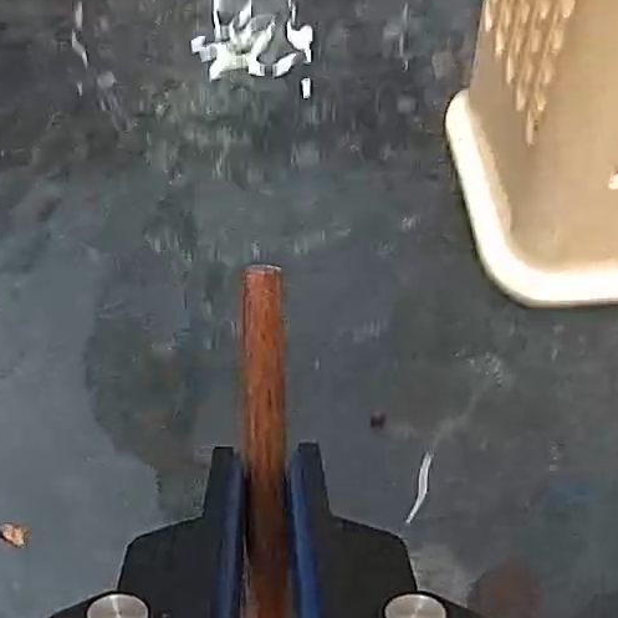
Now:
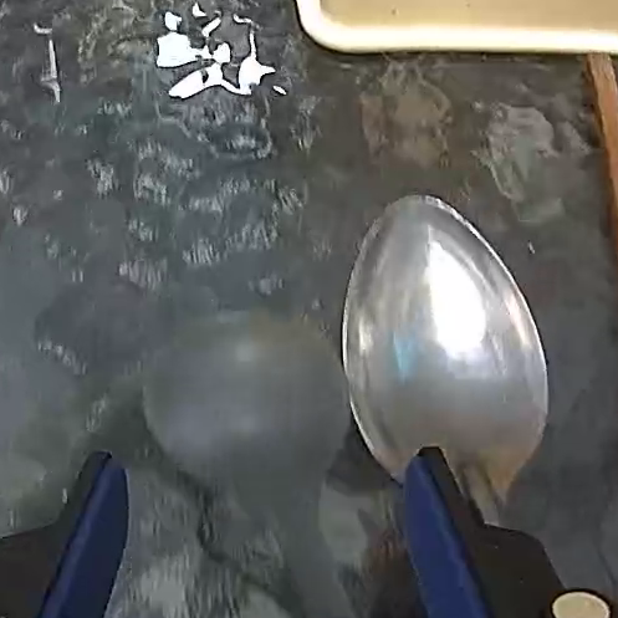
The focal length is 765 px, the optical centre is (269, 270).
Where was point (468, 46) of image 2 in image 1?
out of view
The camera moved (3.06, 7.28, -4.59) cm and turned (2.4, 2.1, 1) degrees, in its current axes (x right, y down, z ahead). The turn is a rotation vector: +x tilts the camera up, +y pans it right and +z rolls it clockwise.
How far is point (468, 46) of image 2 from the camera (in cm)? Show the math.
In image 1: out of view, so can't triangulate
Estimated depth: about 20.4 cm
